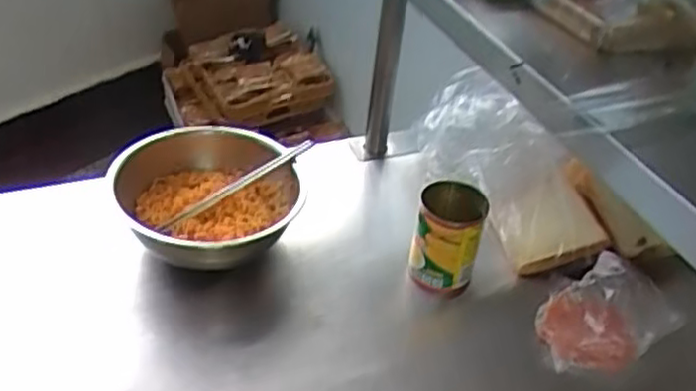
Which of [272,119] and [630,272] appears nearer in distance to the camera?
[630,272]

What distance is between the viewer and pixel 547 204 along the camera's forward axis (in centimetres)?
89.0

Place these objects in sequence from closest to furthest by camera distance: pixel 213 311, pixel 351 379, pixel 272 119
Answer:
pixel 351 379, pixel 213 311, pixel 272 119

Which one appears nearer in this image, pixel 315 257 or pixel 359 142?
pixel 315 257

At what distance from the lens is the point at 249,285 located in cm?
84.3

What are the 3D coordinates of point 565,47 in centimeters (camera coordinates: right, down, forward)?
(19.2, -13.1, 61.9)

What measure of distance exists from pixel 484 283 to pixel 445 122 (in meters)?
0.22

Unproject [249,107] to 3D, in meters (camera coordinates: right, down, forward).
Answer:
(-0.273, -0.243, 1.945)

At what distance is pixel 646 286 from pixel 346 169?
0.45m

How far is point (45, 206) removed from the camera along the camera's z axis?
0.89 m

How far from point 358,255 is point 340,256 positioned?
2.2 centimetres

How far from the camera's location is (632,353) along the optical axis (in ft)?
2.40

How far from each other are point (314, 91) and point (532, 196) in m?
1.14

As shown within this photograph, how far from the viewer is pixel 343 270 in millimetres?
876

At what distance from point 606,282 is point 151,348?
18.78 inches

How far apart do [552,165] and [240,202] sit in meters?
0.41

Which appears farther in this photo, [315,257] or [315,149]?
[315,149]

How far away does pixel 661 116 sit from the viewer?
55.8 centimetres

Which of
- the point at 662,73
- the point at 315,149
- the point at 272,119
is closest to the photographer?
the point at 662,73

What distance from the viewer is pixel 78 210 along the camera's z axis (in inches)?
34.32

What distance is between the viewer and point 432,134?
3.158 feet

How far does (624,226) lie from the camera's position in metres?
0.85

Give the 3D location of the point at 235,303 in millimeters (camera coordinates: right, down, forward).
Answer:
(-134, 128, 836)
